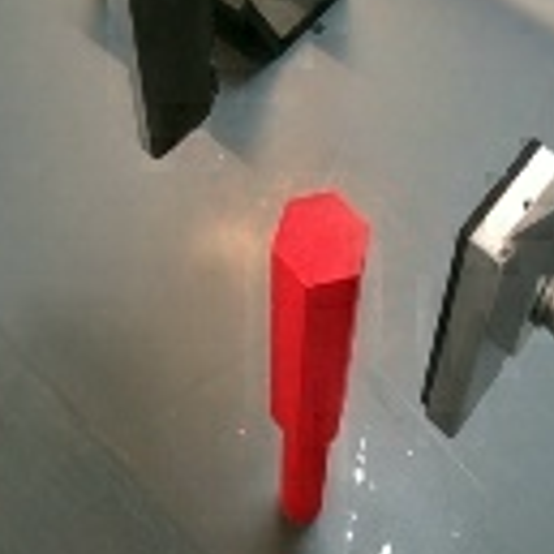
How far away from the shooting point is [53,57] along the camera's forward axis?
1.130 ft

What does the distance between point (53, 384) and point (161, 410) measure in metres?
0.042

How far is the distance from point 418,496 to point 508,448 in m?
0.037

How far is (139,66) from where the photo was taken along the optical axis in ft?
0.494

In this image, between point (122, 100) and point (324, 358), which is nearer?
point (324, 358)

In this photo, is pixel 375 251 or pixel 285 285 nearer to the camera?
pixel 285 285

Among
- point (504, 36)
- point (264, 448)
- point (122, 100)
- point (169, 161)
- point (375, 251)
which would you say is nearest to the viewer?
point (264, 448)

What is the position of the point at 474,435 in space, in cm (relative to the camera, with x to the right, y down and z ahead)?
(7.2, 4.4, 24.2)

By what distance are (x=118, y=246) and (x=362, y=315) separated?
0.342ft

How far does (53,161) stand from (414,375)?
0.176 meters

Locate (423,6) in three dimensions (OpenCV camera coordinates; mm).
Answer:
(77, -107, 369)

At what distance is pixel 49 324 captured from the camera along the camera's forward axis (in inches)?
10.37

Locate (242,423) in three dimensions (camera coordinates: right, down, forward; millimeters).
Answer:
(-13, 40, 243)

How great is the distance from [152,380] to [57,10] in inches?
7.39

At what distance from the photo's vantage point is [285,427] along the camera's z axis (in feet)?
0.615

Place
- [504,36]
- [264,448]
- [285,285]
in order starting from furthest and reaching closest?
[504,36], [264,448], [285,285]

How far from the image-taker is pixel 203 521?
0.224 meters

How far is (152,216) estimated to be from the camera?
0.959ft

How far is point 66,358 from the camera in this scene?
0.255m

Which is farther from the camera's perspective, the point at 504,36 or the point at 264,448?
the point at 504,36

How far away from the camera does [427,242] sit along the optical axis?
11.32 inches

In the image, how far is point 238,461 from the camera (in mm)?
235

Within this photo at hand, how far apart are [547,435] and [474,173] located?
102 millimetres
